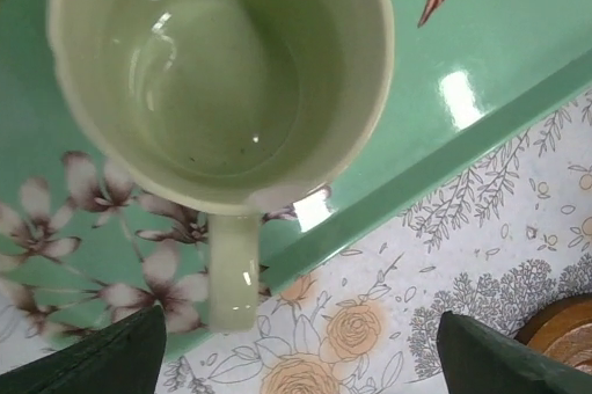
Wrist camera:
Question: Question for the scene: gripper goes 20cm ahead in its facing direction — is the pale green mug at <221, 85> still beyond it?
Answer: No.

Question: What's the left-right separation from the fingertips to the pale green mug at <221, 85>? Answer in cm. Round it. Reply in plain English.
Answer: Should be 3cm left.

